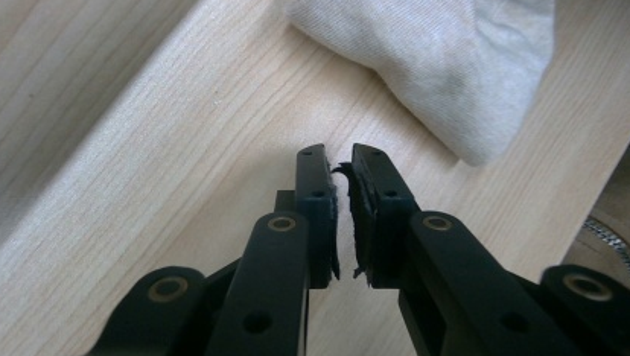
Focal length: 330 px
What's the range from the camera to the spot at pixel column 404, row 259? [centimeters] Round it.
8 cm
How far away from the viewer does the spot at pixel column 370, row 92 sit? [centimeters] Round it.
12 cm
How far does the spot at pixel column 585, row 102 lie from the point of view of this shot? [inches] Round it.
6 in
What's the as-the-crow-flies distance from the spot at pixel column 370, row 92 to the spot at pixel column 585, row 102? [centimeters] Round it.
10 cm
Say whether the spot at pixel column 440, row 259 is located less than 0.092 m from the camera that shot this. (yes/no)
Yes
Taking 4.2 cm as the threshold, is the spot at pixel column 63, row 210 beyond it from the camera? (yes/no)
Yes
